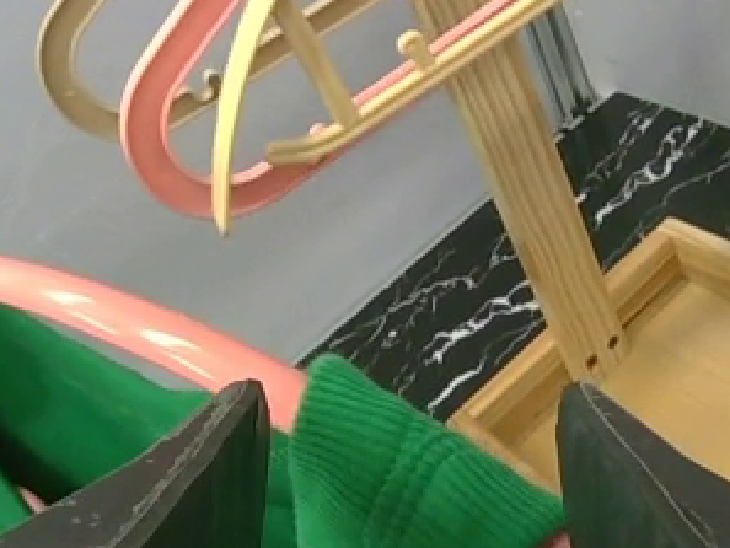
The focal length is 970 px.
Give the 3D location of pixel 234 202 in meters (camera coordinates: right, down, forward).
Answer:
(-0.048, -0.027, 0.366)

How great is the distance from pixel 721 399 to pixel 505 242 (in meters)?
0.271

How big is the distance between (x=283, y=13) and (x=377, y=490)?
0.641 ft

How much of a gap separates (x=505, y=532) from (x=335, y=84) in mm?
212

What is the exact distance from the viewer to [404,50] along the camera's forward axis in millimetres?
341

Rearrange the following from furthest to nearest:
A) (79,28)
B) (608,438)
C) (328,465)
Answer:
(79,28) → (328,465) → (608,438)

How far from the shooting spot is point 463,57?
34.4 cm

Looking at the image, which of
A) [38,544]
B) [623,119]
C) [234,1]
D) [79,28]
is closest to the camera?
[38,544]

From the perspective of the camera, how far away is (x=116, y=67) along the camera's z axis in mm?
749

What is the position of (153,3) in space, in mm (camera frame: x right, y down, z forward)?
(-160, -207, 745)

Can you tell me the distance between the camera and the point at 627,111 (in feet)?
3.008

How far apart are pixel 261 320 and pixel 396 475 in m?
0.765

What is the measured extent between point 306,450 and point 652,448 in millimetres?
64

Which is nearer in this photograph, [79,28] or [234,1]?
[234,1]

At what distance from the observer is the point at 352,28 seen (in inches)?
33.12

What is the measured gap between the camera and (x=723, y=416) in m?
0.631

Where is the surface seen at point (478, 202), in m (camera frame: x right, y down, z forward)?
(0.109, -0.068, 0.920)

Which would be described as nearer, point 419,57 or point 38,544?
point 38,544

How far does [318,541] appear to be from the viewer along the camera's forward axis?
16.4 cm

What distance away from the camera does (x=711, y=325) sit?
0.688 m

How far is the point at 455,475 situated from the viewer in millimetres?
147

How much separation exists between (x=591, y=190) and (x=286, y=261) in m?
0.286

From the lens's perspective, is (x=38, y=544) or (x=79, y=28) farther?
(x=79, y=28)
